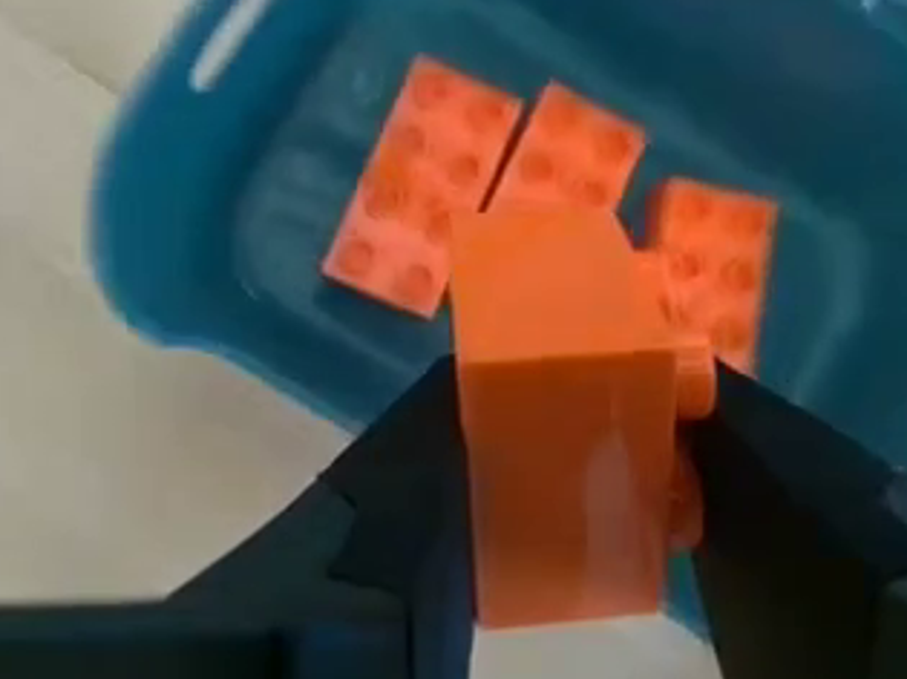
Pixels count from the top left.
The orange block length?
About 4.8 cm.
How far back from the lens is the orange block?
About 8.6 cm.
